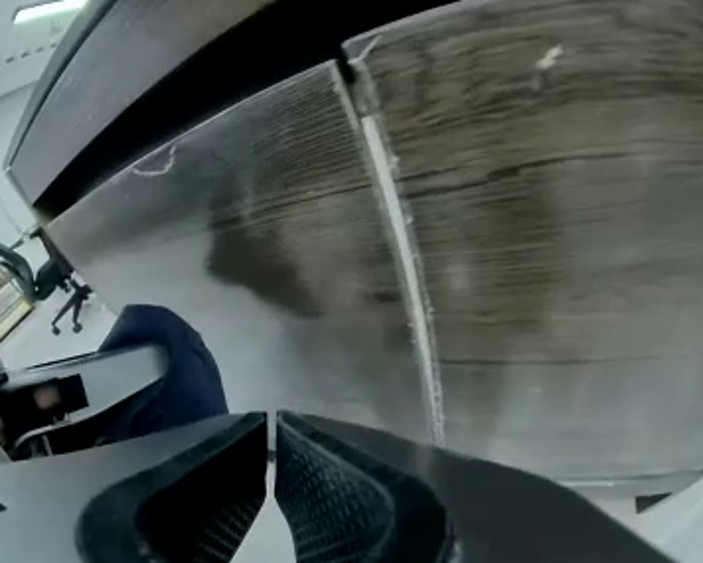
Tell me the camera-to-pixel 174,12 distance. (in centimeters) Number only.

8.8

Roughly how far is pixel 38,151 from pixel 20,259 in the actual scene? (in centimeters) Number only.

203.4

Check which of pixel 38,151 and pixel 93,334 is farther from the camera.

pixel 93,334

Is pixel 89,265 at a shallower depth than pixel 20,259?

Yes.

